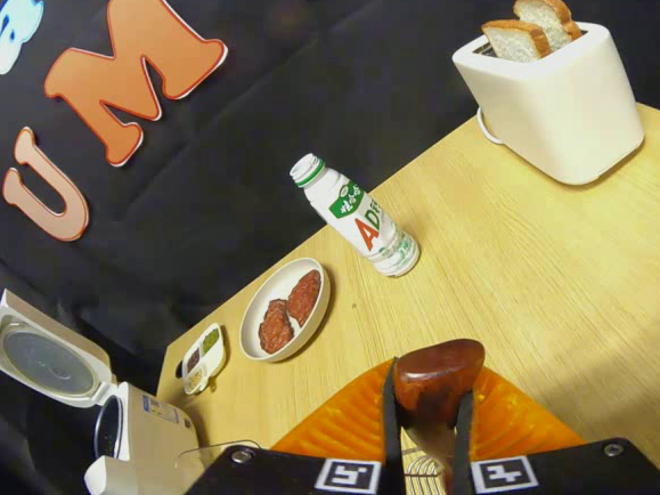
What is the depth value of the surface at (544, 397) in meters? Answer in JSON. Answer: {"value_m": 0.224}
What is the depth value of the surface at (384, 308) in meters? Answer in JSON. Answer: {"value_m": 0.434}
Q: distance between the surface at (339, 195) and the surface at (205, 38) in meters? Answer in JSON. Answer: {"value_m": 0.450}
distance camera the surface at (192, 99)
(in meters) Answer in JSON. Answer: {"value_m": 0.604}
Which sits in front relative to the camera, the surface at (168, 394) or the surface at (205, 38)? Answer in JSON. Answer: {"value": "surface at (205, 38)"}
Tell me how far into the scene the surface at (339, 195) sits, measured from the camera. (in meters) Answer in JSON. Answer: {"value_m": 0.382}
Not the pixel distance, the real one: how far is the surface at (499, 155) from the surface at (192, 99) in meters? Answer in JSON. Answer: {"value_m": 0.554}
